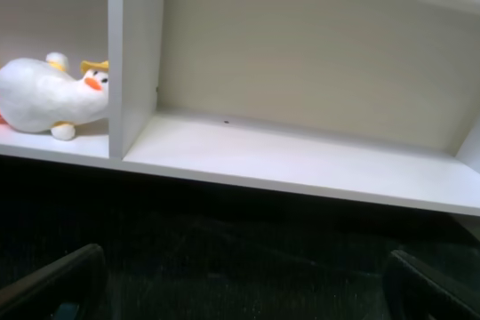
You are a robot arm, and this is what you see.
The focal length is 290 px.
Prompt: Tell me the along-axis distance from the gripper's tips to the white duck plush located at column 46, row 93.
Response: 18.7 centimeters

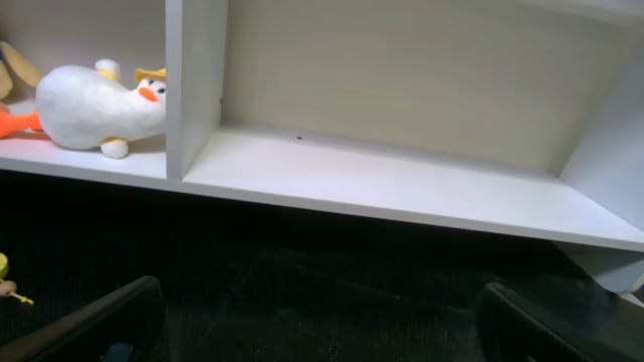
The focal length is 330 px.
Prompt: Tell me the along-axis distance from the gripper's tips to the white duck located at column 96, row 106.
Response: 18.7 centimeters

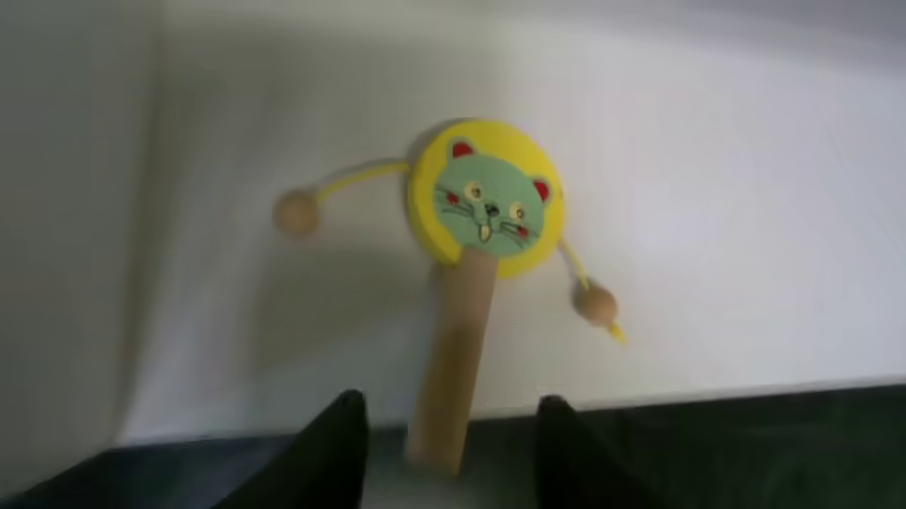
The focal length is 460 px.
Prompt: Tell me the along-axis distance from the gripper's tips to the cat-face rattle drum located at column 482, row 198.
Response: 8.2 centimeters

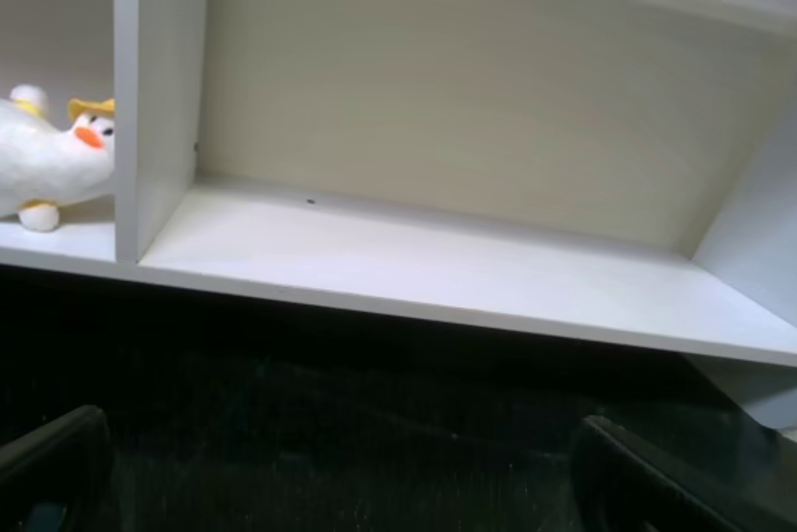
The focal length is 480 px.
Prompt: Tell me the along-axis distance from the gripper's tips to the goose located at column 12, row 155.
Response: 18.7 centimeters

